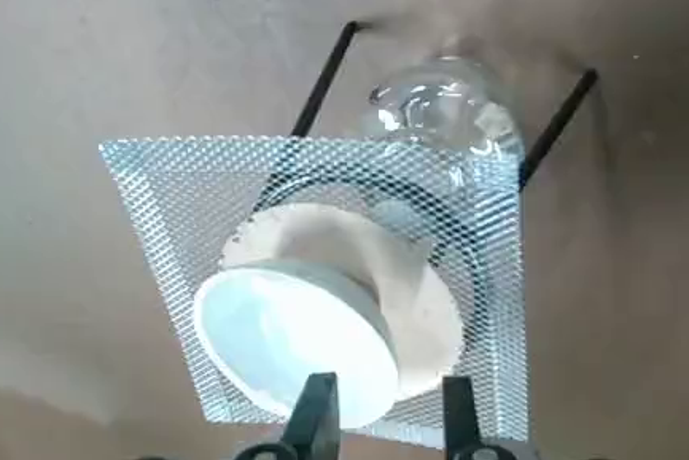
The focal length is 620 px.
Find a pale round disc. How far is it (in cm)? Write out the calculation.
Location: (330, 234)
Endpoints: (264, 210), (458, 354)
Size in pixels = √((458 - 264)² + (354 - 210)²) = 242 px
Actual size ≈ 7.5 cm
Distance = focal length · actual size / size in pixels = 620 · 7.5 / 242 = 19.2 cm
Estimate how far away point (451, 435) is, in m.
0.117
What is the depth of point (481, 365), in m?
0.195
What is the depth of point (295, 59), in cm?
30.3
